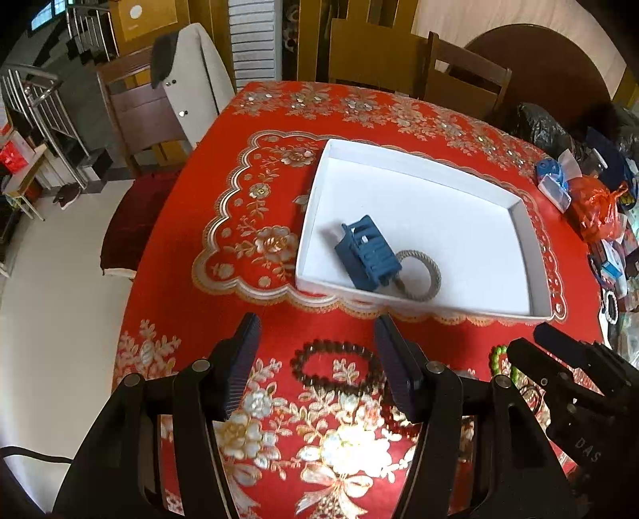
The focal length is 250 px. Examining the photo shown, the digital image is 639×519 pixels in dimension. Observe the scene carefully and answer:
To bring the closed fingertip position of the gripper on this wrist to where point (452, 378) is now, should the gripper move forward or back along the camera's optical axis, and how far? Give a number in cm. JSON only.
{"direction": "back", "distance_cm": 6.4}

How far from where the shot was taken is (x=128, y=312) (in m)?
0.212

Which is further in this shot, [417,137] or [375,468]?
[417,137]

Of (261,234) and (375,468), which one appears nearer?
(375,468)

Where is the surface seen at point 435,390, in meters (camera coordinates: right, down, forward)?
(0.037, 0.041, 0.063)

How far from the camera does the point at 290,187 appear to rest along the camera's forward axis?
0.981 ft

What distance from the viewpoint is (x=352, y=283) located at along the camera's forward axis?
24.3cm

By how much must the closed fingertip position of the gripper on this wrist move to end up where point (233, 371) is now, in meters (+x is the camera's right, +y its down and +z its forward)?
(-0.029, 0.004, -0.054)

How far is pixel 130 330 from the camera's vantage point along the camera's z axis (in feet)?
0.666

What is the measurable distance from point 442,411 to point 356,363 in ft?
0.541

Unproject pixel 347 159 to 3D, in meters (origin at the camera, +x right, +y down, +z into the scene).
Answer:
(0.043, -0.142, 0.324)

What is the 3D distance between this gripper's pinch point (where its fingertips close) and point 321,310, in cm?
10.2

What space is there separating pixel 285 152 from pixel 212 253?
0.182 m

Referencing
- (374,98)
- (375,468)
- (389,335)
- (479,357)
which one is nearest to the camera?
(389,335)

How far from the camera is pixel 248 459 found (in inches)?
6.35

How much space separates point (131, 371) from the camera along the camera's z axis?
0.184 meters

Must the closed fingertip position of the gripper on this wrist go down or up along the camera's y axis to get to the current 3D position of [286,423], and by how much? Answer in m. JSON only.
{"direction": "down", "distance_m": 0.108}

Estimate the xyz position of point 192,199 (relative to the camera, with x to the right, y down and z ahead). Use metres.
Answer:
(-0.161, -0.080, 0.284)

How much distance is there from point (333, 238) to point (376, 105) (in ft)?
1.159

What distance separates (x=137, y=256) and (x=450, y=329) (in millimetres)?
756

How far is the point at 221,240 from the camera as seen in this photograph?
259 millimetres

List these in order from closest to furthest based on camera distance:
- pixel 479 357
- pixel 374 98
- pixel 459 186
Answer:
pixel 479 357, pixel 459 186, pixel 374 98

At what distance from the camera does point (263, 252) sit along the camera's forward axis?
0.839ft

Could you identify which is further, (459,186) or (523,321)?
(459,186)

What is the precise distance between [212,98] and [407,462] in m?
0.912

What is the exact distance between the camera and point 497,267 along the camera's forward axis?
0.266 metres

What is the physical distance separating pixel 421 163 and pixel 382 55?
0.708 m
